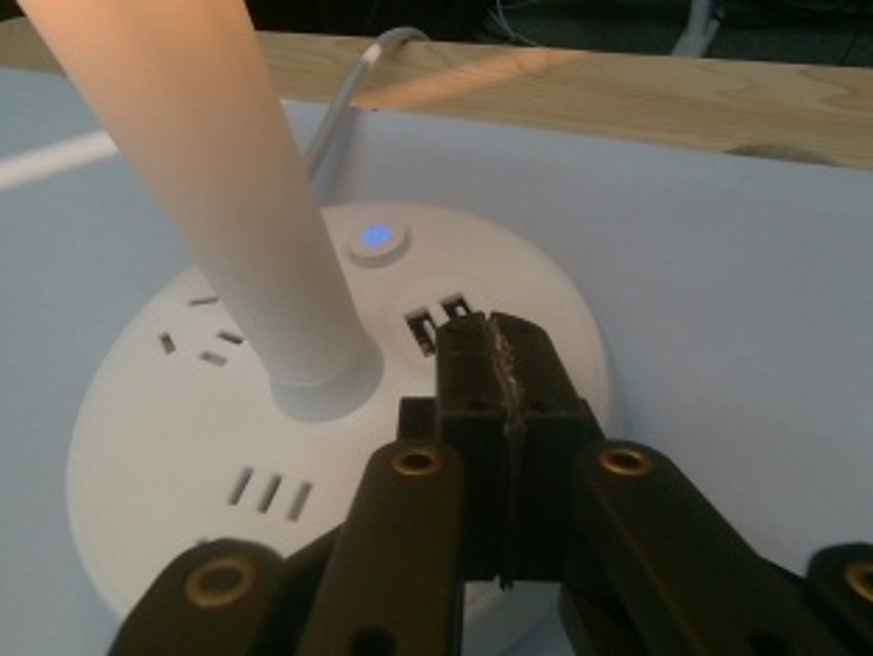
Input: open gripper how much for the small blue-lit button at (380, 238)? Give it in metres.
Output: 0.016 metres
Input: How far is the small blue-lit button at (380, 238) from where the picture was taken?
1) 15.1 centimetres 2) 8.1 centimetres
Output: 1
